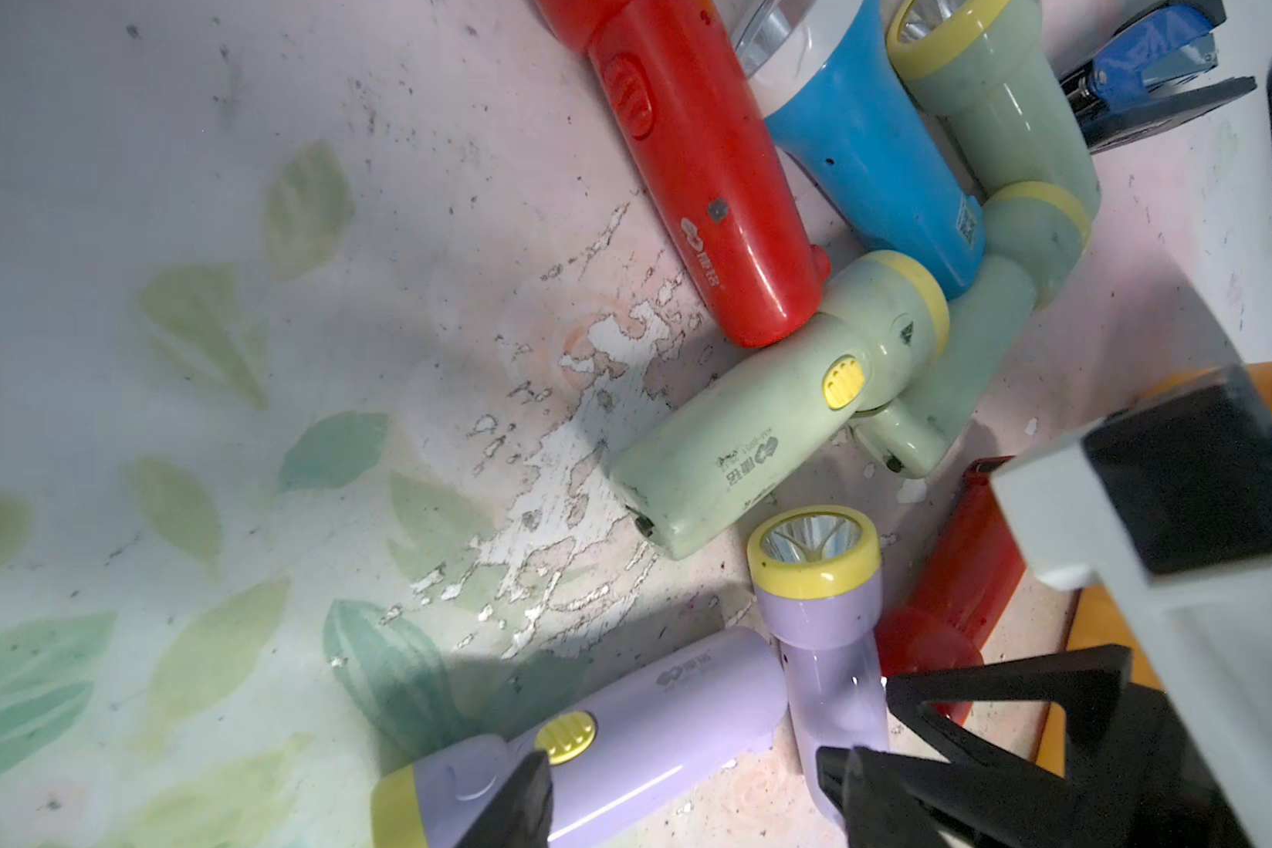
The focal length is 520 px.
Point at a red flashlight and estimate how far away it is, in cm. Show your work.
Position in the image: (634, 15)
Edge pixels: (635, 161), (752, 95)
Span in the image = √((752 - 635)² + (161 - 95)²) = 134 px
Real span ≈ 3.5 cm
Depth = focal length × real span / span in the image = 520 × 3.5 / 134 = 13.6 cm
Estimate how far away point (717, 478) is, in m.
0.145
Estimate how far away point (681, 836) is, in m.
0.201
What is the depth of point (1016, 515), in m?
0.118
